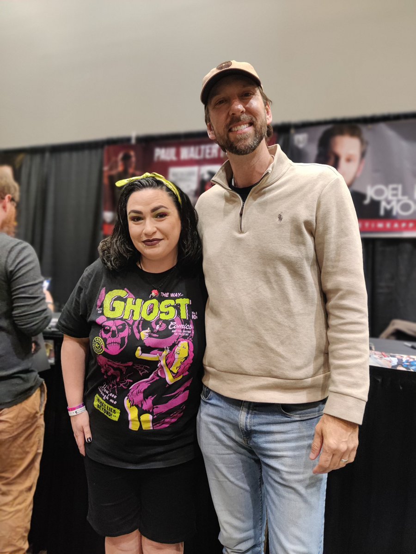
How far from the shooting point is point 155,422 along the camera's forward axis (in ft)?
3.40

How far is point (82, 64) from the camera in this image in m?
3.68

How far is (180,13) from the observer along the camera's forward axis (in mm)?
3307

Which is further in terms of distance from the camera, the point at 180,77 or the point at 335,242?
the point at 180,77

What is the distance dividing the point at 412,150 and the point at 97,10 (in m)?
3.23

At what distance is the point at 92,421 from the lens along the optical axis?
3.64 ft

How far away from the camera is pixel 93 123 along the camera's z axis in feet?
12.2

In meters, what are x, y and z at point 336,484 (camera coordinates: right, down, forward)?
(0.46, 0.75, 1.28)

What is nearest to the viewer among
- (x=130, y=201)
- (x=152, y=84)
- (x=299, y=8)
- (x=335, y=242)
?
(x=335, y=242)

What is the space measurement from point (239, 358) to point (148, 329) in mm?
273

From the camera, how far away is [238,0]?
3109 millimetres

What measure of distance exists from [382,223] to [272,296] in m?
2.18

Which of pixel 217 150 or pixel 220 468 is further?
pixel 217 150

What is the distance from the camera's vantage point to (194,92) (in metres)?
3.37

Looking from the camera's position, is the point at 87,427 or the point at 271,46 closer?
the point at 87,427

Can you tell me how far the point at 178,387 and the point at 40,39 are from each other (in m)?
4.24

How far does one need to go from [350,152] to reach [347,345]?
2.35 meters

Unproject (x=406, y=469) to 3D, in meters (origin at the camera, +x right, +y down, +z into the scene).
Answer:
(0.68, 0.66, 1.22)

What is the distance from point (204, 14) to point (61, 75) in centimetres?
164

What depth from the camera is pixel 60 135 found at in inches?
151

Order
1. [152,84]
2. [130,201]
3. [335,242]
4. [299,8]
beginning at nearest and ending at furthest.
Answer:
1. [335,242]
2. [130,201]
3. [299,8]
4. [152,84]

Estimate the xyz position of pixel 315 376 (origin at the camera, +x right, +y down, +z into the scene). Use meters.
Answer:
(0.27, 0.25, 0.90)

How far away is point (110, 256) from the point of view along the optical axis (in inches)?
43.9
